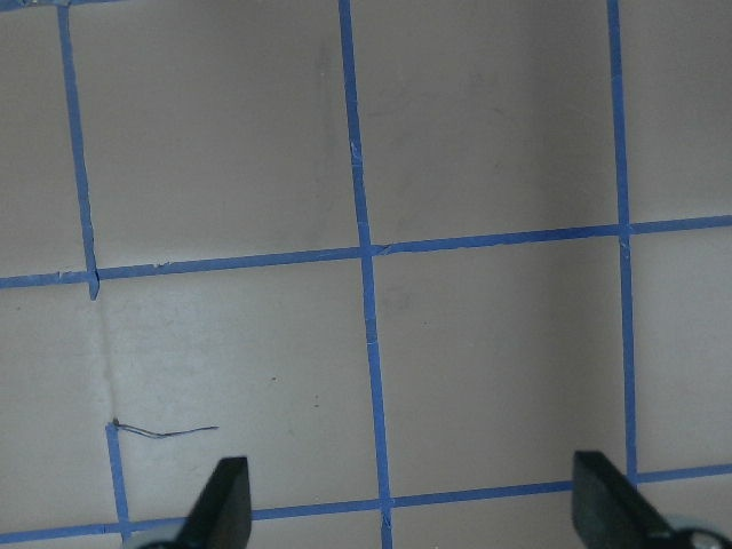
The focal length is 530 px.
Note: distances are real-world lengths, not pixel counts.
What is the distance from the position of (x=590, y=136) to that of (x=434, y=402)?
0.925 feet

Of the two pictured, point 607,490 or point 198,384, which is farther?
point 198,384

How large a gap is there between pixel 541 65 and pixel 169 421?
46.8cm

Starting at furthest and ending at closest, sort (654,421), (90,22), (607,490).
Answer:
(654,421) → (90,22) → (607,490)

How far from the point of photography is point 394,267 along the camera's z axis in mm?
486

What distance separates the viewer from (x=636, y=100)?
1.572 ft

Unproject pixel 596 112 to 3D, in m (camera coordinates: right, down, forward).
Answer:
(0.206, -0.146, 0.479)

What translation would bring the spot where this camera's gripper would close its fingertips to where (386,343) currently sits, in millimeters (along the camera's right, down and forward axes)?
(5, 6, 332)

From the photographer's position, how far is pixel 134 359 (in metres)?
0.487

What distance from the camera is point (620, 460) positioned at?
1.669 ft

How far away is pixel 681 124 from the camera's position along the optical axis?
48.2cm

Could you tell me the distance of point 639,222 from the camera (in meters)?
0.489

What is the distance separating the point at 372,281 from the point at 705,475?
0.375 metres

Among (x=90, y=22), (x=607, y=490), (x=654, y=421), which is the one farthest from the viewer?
(x=654, y=421)

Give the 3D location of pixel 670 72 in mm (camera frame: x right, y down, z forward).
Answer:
(273, -182, 478)

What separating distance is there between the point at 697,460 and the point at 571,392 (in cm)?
14.4

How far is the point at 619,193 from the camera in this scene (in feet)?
1.595

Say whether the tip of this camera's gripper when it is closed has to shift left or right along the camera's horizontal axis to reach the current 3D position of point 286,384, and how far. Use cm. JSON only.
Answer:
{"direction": "left", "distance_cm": 8.8}

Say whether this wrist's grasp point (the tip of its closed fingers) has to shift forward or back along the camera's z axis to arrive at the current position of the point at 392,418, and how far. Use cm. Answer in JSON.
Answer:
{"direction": "forward", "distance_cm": 33.9}

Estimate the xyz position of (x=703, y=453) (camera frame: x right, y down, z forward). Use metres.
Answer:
(0.324, 0.173, 0.510)

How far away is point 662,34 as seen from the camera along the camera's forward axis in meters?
0.475

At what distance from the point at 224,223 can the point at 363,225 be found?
0.124 meters

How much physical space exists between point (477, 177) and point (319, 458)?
29.8 cm

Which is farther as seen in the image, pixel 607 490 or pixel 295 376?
pixel 295 376

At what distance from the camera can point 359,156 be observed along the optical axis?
477 millimetres

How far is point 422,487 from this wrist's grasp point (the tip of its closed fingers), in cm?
37.7
